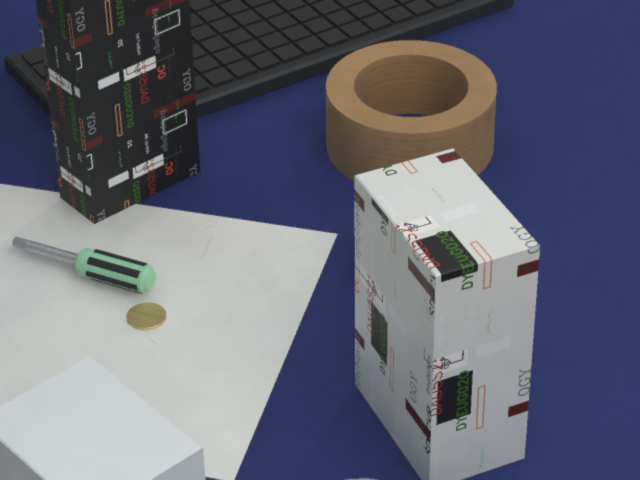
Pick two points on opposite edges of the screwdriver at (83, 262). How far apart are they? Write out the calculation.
Actual size ≈ 1.7 cm
Edges: (80, 274), (87, 248)
Size in the image = sqrt((87 - 80)^2 + (274 - 248)^2) = 27 px
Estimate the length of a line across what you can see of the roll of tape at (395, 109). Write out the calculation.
Actual size ≈ 11.0 cm
Edges: (326, 113), (495, 104)
Size in the image = sqrt((495 - 326)^2 + (113 - 104)^2) = 169 px
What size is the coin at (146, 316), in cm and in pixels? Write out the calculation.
Actual size ≈ 2.4 cm
Edges: (126, 316), (166, 316)
Size in the image = 166 - 126 = 40 px
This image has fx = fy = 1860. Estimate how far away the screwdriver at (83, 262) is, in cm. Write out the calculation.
Depth = focal length * actual size / size in the image = 1860 * 1.7 / 27 = 117.1 cm
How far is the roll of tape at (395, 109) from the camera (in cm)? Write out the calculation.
Depth = focal length * actual size / size in the image = 1860 * 11.0 / 169 = 121.1 cm
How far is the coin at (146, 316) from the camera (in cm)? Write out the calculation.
Depth = focal length * actual size / size in the image = 1860 * 2.4 / 40 = 111.6 cm
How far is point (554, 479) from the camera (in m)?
1.007
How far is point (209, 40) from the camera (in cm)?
133.8
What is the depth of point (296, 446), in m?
1.030
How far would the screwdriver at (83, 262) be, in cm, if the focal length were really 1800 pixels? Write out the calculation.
Depth = focal length * actual size / size in the image = 1800 * 1.7 / 27 = 113.3 cm
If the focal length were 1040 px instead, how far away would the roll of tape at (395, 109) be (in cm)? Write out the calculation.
Depth = focal length * actual size / size in the image = 1040 * 11.0 / 169 = 67.7 cm
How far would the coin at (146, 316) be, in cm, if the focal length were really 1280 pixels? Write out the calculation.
Depth = focal length * actual size / size in the image = 1280 * 2.4 / 40 = 76.8 cm
